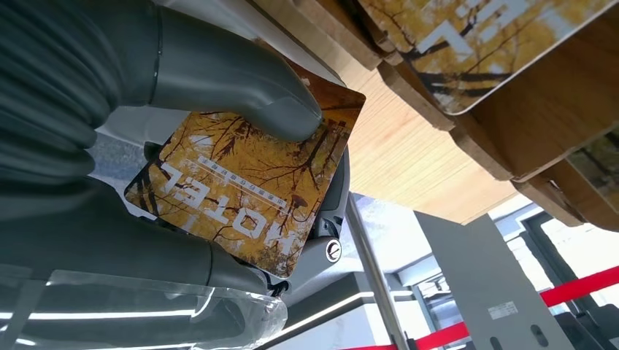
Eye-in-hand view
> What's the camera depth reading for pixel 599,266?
2.55 metres
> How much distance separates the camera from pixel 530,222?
2.87 metres
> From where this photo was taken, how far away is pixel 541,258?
2.74 metres
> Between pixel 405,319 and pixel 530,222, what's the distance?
1.51 metres
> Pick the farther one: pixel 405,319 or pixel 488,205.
pixel 405,319
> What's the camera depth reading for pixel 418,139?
0.26 metres
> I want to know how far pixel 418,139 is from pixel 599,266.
3.32 metres
